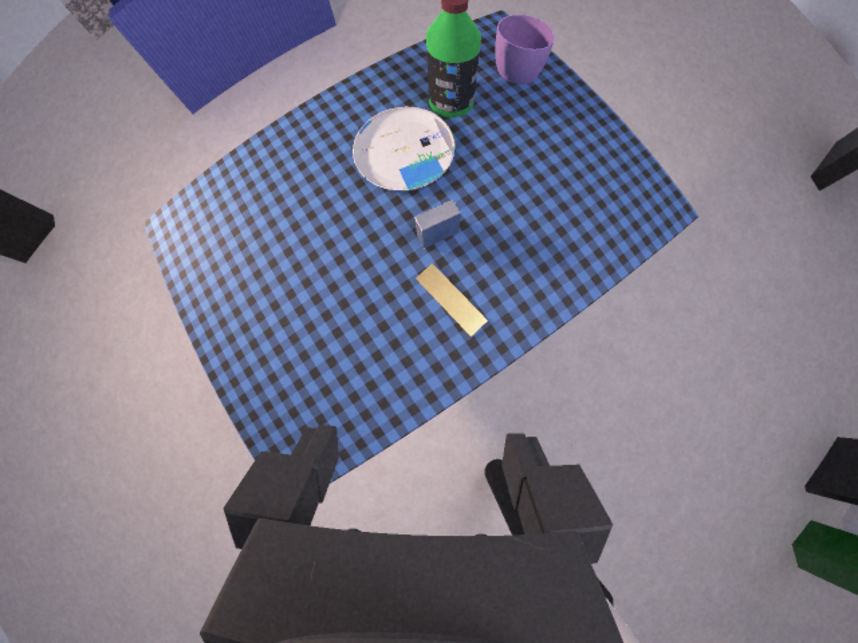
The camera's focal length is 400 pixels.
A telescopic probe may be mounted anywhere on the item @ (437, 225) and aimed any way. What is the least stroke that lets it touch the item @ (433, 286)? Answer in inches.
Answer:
0.9 inches
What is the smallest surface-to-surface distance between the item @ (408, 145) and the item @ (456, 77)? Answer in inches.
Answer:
0.4 inches
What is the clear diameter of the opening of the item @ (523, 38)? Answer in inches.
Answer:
3.2 inches
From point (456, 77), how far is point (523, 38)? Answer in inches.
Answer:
7.5 inches
